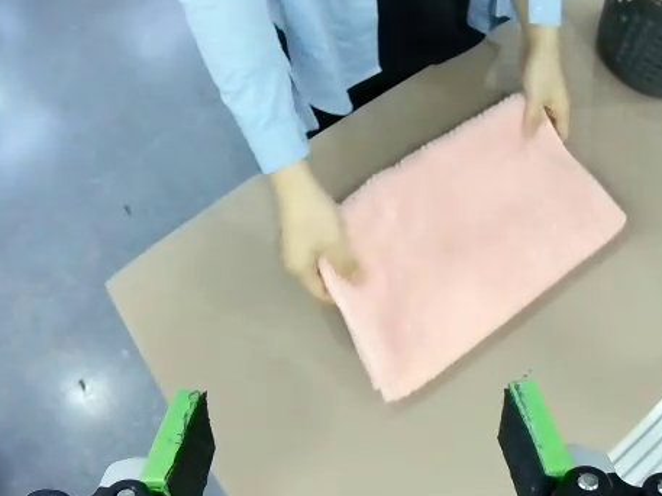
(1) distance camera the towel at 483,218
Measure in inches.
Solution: The camera is 26.4 in from the towel at 483,218.
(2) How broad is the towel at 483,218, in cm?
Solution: I'd put it at 25.0 cm.
